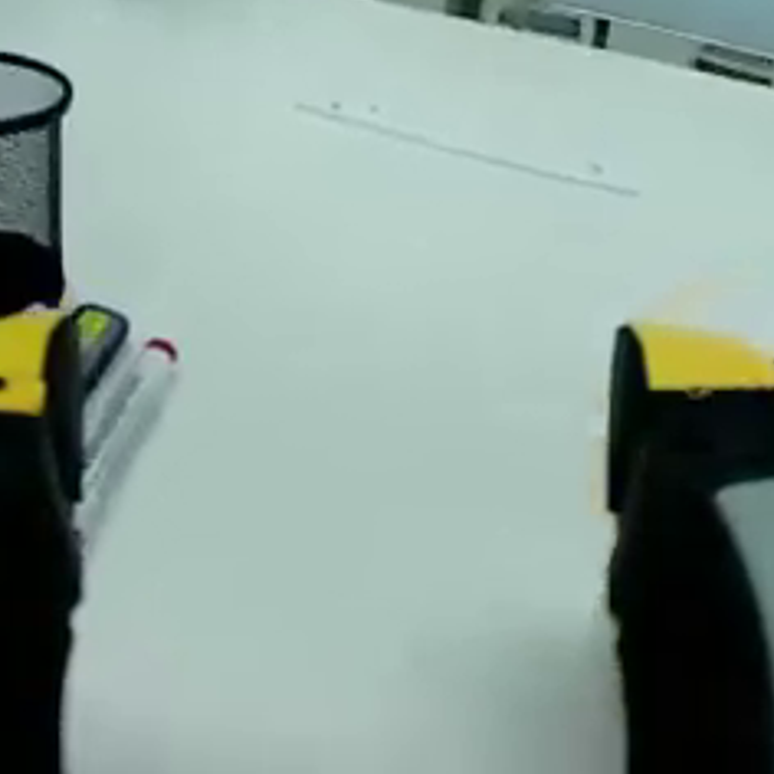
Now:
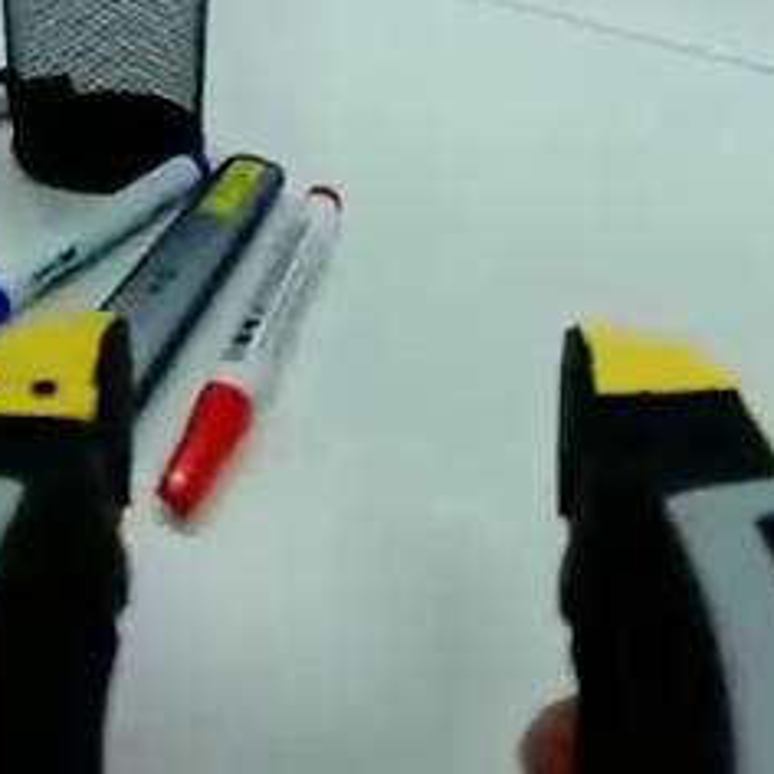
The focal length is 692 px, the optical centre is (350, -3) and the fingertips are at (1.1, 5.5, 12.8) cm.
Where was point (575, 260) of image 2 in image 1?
[398, 411]
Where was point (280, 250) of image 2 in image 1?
[113, 404]
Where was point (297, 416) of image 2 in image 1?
[122, 555]
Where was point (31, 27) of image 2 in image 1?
out of view
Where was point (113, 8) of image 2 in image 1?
out of view
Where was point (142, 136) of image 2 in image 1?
[8, 279]
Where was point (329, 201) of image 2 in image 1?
[165, 355]
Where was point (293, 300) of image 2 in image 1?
[116, 456]
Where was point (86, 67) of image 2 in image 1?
out of view
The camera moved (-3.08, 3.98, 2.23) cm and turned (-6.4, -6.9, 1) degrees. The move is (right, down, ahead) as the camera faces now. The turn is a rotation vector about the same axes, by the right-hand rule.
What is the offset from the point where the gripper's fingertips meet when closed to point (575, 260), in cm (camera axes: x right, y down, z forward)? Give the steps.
In image 1: (398, 411)
Lens distortion: too large to triangulate
Depth by eye: about 22.5 cm
Right of the camera: about 8.0 cm
Down from the camera: about 9.4 cm
From the fingertips = (right, down, depth) - fingertips = (8.0, 9.4, 22.5) - (1.1, 5.5, 12.8) = (6.9, 3.9, 9.7) cm
Between the fingers? no
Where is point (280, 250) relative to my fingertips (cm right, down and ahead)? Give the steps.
In image 1: (113, 404)
Lens distortion: too large to triangulate
Depth by eye: about 20.2 cm
Right of the camera: about -2.2 cm
Down from the camera: about 7.8 cm
From the fingertips = (right, down, depth) - fingertips = (-2.2, 7.8, 20.2) - (1.1, 5.5, 12.8) = (-3.3, 2.3, 7.4) cm
Between the fingers? no
